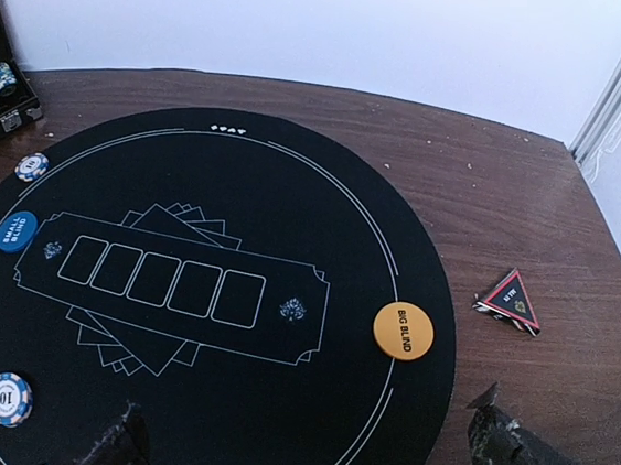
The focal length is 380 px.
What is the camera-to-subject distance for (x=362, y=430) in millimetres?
226

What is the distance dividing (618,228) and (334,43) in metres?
0.509

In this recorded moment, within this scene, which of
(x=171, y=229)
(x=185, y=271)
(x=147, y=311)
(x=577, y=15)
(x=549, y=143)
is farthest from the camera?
(x=549, y=143)

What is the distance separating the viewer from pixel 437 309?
0.957 ft

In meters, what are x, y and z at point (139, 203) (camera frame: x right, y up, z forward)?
(-0.159, 0.027, 0.324)

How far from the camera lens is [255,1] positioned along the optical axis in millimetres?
424

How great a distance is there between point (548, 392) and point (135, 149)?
18.43 inches

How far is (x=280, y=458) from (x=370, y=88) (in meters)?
0.475

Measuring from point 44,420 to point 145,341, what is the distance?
0.099 meters

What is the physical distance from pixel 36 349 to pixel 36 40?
0.535 m

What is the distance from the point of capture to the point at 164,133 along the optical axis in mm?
392

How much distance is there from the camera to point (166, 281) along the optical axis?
0.278m

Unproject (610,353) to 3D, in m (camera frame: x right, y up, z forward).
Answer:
(0.302, -0.121, 0.279)

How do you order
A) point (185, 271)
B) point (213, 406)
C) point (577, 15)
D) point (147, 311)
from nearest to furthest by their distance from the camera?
point (213, 406) → point (147, 311) → point (185, 271) → point (577, 15)

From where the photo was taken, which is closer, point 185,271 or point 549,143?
point 185,271

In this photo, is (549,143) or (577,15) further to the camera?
(549,143)

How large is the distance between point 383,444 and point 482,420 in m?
0.162

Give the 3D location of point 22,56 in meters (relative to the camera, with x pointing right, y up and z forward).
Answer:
(-0.506, 0.312, 0.473)

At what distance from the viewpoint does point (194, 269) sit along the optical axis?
0.289 meters

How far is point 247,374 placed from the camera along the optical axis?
24.2 cm

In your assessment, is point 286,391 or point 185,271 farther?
point 185,271

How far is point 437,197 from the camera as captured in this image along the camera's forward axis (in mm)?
381

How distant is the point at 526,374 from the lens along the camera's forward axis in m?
0.262
